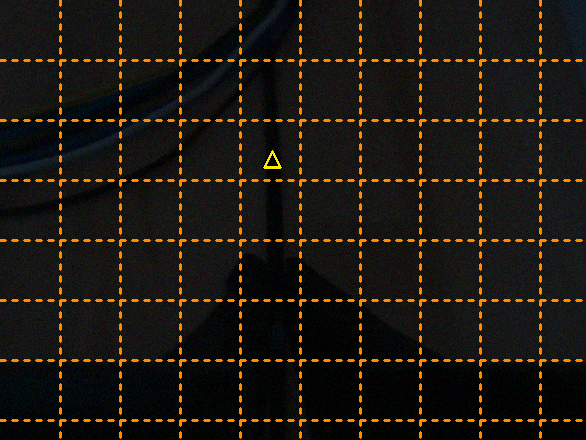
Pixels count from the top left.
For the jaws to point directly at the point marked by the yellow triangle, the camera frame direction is up.
